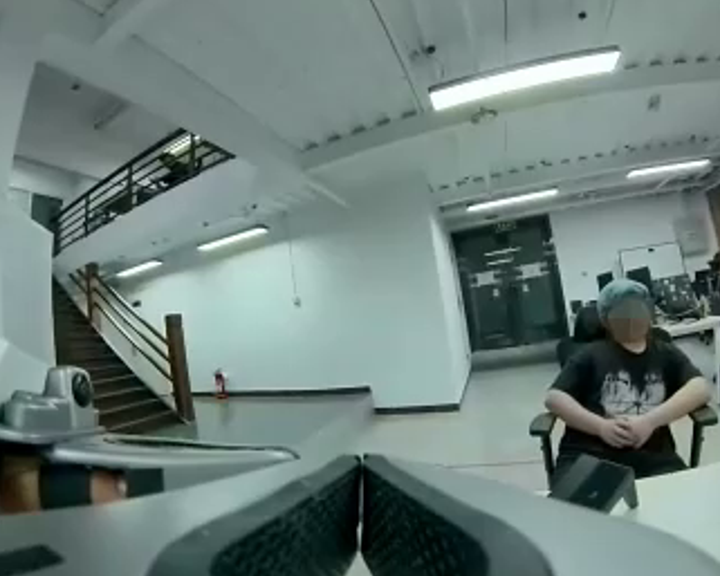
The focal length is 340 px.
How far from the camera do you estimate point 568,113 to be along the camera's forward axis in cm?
277.7

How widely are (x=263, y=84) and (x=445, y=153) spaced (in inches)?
84.95

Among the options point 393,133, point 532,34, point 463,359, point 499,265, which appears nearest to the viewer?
point 532,34

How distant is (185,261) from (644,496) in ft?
19.692

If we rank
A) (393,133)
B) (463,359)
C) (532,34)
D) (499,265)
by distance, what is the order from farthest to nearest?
(499,265) > (463,359) > (393,133) > (532,34)

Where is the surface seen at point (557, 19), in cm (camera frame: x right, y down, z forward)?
(123.9, -172.1, 162.9)

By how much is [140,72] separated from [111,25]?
36.7cm

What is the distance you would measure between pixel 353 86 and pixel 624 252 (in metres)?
4.810

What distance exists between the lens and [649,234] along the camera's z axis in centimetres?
430.9

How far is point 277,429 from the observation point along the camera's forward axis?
324.7cm

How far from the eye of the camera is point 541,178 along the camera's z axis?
4133 mm

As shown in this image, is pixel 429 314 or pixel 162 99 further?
pixel 429 314

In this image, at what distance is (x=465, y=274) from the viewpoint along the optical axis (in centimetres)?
574.0

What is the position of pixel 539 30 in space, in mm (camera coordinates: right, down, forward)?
(1158, -1695, 1740)

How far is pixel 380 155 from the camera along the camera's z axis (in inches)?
136.26

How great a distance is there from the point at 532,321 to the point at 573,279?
3.223 ft

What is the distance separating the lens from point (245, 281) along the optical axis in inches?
191.08

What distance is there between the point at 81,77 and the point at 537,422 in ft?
8.768

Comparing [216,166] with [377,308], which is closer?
[216,166]

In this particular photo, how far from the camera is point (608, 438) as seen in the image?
0.947 meters

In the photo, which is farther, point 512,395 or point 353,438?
point 512,395

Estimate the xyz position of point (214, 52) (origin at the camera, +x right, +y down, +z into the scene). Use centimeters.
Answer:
(-88.3, -142.1, 172.4)

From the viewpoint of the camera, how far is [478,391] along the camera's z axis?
4376 millimetres
